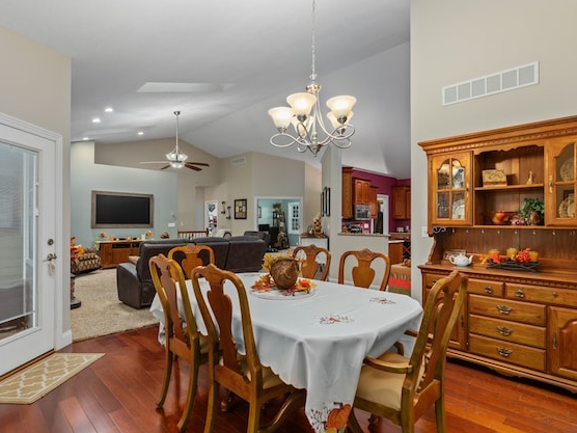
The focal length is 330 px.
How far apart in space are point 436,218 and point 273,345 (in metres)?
2.26

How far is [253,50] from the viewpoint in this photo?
417cm

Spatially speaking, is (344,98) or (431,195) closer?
(344,98)

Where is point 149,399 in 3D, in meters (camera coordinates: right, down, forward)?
(-1.00, 1.32, 2.43)

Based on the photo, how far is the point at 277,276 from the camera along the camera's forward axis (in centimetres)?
235

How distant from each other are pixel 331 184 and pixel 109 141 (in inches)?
242

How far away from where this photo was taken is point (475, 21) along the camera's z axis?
3.13 metres

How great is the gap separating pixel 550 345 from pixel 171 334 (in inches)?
109

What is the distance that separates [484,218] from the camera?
3.20 metres

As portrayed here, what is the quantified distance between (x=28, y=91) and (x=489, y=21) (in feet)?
13.7

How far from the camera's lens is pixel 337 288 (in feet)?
8.36

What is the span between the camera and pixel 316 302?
2128mm

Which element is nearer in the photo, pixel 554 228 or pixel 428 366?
pixel 428 366

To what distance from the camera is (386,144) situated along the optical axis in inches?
290

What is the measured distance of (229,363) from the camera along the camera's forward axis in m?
1.82

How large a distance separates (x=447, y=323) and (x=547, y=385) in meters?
1.70

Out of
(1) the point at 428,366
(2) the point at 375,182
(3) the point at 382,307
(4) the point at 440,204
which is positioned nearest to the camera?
(1) the point at 428,366

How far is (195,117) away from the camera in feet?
26.1

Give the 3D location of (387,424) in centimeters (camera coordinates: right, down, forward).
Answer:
(63, 131, 211)

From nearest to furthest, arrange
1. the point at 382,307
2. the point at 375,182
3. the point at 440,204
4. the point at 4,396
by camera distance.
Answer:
the point at 382,307
the point at 4,396
the point at 440,204
the point at 375,182

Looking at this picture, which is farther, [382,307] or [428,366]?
[382,307]

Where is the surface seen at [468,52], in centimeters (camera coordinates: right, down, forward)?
(173, -158, 318)

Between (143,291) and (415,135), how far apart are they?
395cm
